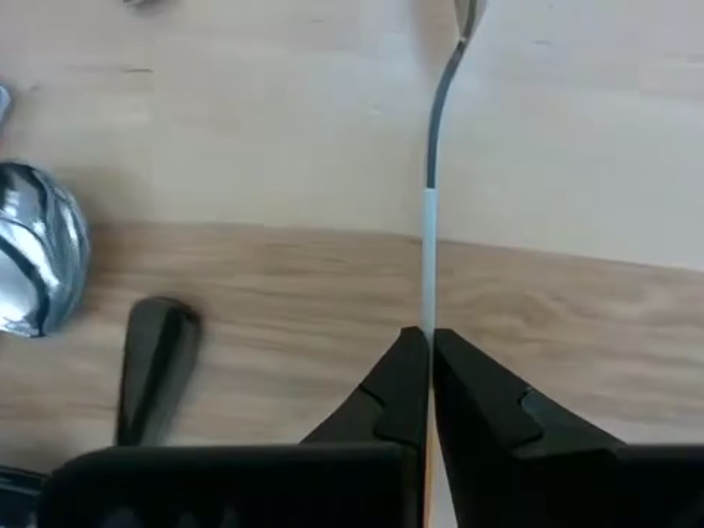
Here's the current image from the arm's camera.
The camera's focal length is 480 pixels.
The distance from the camera to the thin spoon handle seen at (x=429, y=220) is 12.8 cm.
The distance from the camera to the surface at (x=69, y=445) is 14.5 cm.
The distance from the camera to the surface at (x=188, y=277) is 13.4 cm.
The distance from the camera to the surface at (x=700, y=392) is 13.1 cm.
The distance from the camera to the surface at (x=52, y=273) is 12.8 cm.
The distance from the camera to the surface at (x=195, y=22) is 12.3 cm.
The z-distance from the camera to the surface at (x=323, y=165) is 12.8 cm.
From the viewpoint of this photo, the surface at (x=28, y=172) is 12.4 cm away.
